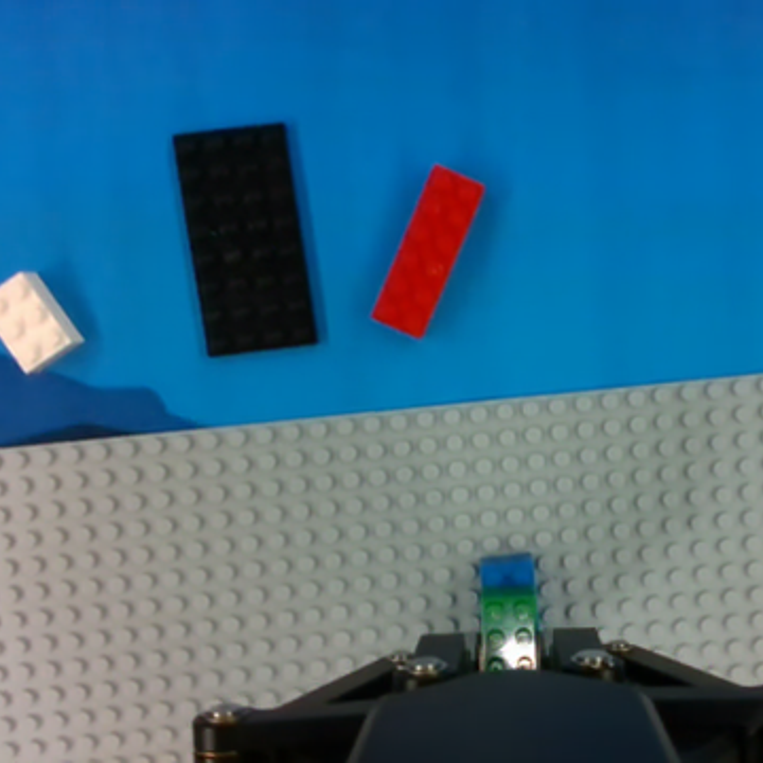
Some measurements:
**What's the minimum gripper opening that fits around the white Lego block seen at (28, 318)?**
0.7 inches

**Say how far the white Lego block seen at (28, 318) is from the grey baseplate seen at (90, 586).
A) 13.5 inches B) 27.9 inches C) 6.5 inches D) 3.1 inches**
D)

